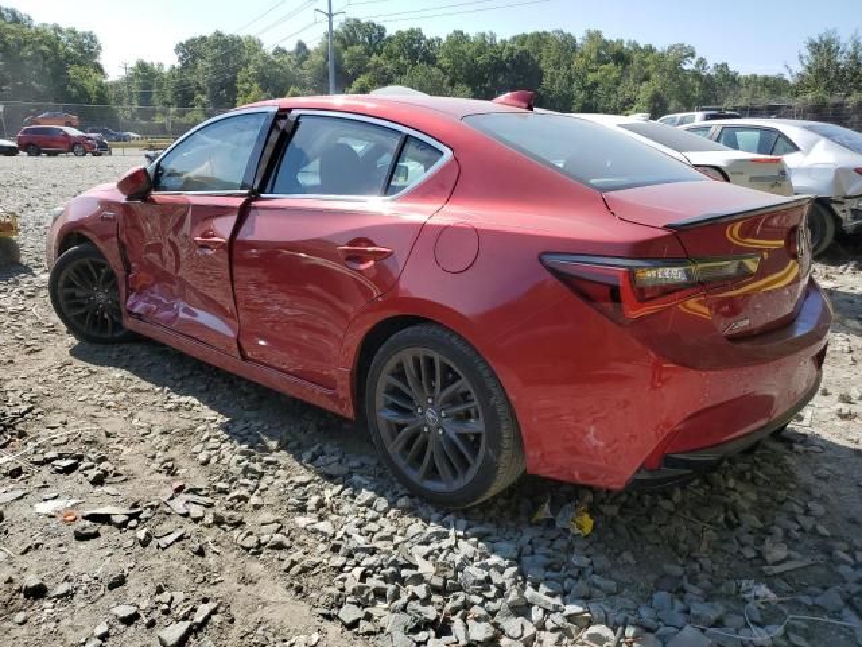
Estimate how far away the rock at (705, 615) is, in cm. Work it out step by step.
Opposite edges: (689, 610), (725, 610)
True size ≈ 11.5 cm
Apparent size = 725 − 689 = 36 px
Focal length ≈ 680 px
Depth = focal length × true size / apparent size = 680 × 11.5 / 36 = 217.2 cm
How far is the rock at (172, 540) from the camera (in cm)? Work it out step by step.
Opposite edges: (157, 546), (185, 532)
True size ≈ 12.0 cm
Apparent size = √((185 − 157)² + (546 − 532)²) = 31 px
Depth = focal length × true size / apparent size = 680 × 12.0 / 31 = 263.2 cm
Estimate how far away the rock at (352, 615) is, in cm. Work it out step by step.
Opposite edges: (358, 606), (343, 625)
True size ≈ 7.7 cm
Apparent size = √((358 − 343)² + (625 − 606)²) = 24 px
Depth = focal length × true size / apparent size = 680 × 7.7 / 24 = 218.2 cm
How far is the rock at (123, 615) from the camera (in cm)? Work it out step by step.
Opposite edges: (112, 614), (139, 614)
True size ≈ 8.8 cm
Apparent size = 139 − 112 = 27 px
Depth = focal length × true size / apparent size = 680 × 8.8 / 27 = 221.6 cm
